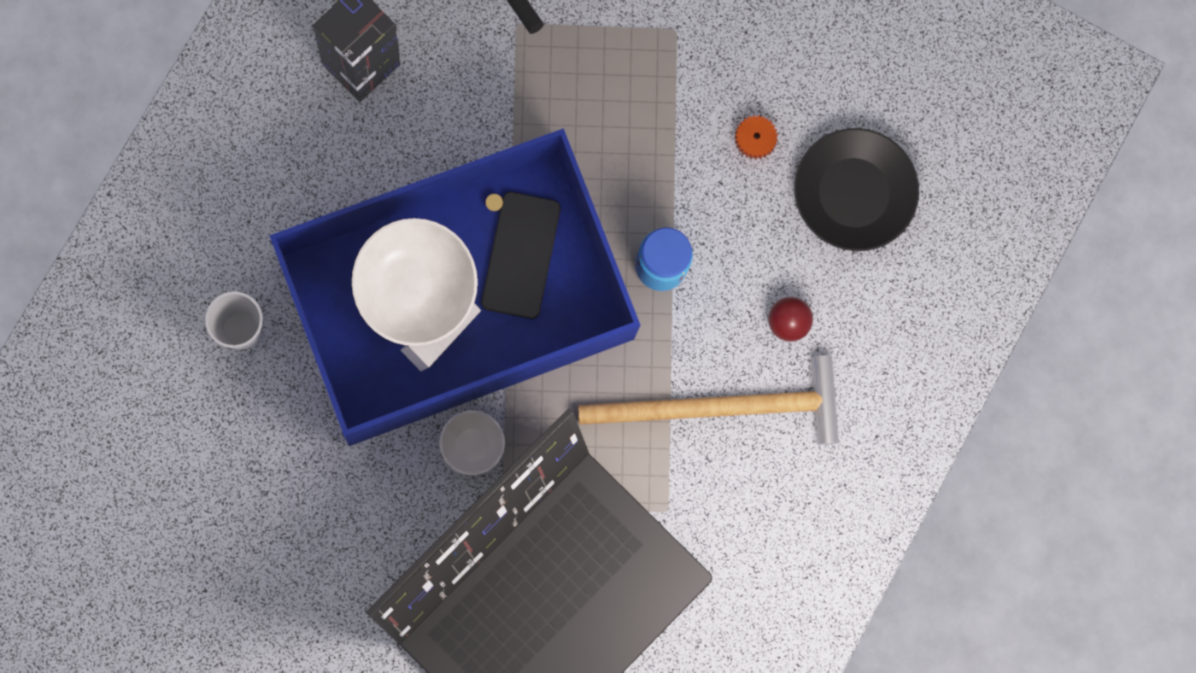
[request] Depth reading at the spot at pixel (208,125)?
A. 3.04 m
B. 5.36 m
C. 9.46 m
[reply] A
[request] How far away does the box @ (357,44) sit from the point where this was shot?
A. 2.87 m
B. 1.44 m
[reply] A
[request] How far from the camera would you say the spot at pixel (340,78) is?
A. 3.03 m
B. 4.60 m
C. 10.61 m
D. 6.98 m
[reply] A
